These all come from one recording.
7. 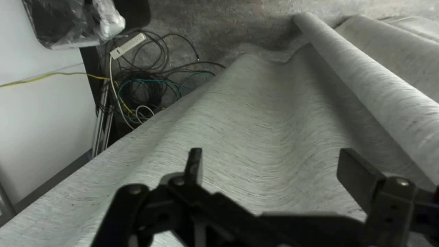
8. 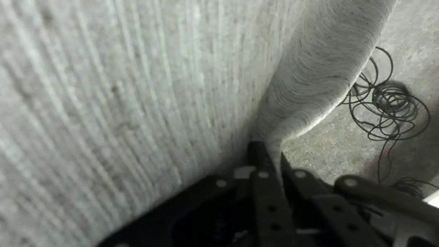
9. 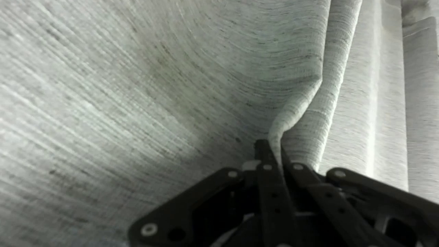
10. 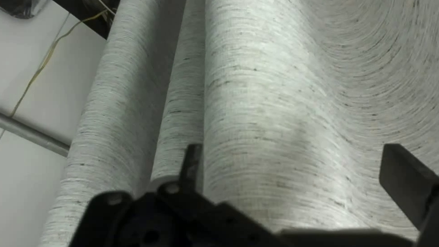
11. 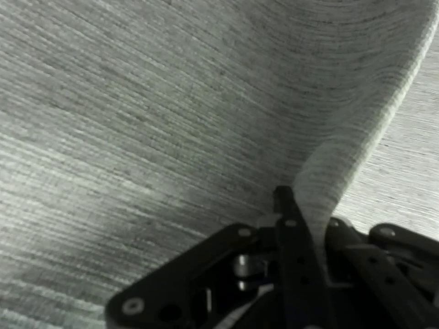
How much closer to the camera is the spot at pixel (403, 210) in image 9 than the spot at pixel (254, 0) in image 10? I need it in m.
0.19 metres.
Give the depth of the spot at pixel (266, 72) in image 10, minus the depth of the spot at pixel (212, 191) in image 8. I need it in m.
0.12 metres.
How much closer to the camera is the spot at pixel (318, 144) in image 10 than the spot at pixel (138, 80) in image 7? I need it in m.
1.43 metres.
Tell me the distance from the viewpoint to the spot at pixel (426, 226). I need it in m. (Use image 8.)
About 0.10 metres.
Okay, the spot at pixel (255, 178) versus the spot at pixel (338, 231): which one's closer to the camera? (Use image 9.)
The spot at pixel (338, 231).
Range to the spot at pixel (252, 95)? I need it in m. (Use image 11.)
About 0.19 metres.
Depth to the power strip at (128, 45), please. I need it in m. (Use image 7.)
About 1.56 metres.
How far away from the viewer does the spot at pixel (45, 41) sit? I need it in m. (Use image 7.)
About 1.19 metres.
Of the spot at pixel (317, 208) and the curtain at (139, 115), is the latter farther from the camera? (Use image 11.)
Yes.
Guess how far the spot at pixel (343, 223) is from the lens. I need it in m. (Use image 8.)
About 0.09 metres.
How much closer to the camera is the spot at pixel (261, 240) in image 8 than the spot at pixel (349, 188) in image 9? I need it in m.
0.03 metres.
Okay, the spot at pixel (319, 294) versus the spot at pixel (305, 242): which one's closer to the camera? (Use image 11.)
The spot at pixel (319, 294).
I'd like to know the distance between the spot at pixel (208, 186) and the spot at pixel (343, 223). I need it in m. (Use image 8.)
About 0.05 metres.
